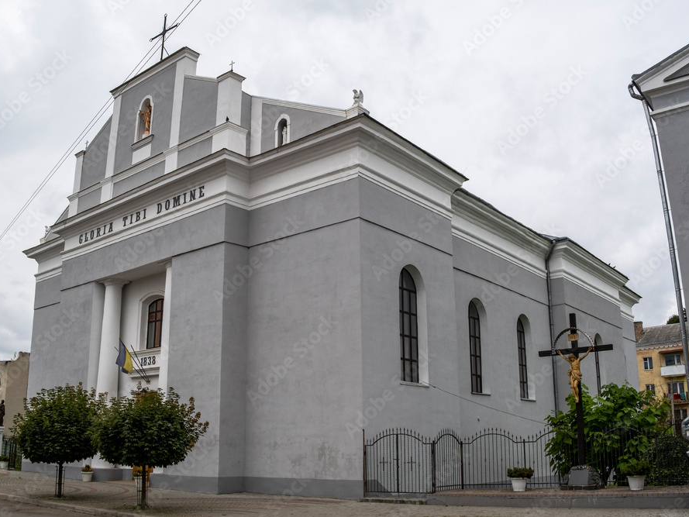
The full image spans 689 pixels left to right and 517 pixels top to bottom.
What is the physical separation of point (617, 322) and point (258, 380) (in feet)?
67.8

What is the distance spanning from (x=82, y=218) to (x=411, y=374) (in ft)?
40.6

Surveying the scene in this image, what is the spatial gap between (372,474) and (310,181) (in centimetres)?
755

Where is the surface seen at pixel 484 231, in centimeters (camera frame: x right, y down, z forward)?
(478, -93, 2350)

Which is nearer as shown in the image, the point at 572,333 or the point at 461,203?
the point at 572,333

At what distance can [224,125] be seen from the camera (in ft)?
63.2

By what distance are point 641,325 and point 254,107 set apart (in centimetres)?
4048

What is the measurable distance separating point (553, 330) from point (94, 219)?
17325mm

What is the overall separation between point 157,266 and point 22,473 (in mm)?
9508

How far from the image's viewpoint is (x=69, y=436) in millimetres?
15878

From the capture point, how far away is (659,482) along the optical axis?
1367cm

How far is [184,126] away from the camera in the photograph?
20.9 metres

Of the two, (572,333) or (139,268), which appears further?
(139,268)

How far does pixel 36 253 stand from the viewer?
2782 cm

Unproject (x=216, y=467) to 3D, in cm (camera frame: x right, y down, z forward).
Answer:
(-317, 518, 1692)

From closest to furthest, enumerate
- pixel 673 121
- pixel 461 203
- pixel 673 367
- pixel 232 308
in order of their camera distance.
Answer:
1. pixel 673 121
2. pixel 232 308
3. pixel 461 203
4. pixel 673 367

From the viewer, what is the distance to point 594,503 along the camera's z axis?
12707 mm

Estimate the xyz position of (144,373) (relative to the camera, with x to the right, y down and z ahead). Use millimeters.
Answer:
(-6113, 3529, 20855)

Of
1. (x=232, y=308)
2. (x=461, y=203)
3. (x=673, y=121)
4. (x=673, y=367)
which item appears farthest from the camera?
(x=673, y=367)

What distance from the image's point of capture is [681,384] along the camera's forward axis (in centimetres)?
5858

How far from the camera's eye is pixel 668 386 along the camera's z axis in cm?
5878

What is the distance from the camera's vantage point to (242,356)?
59.7 ft
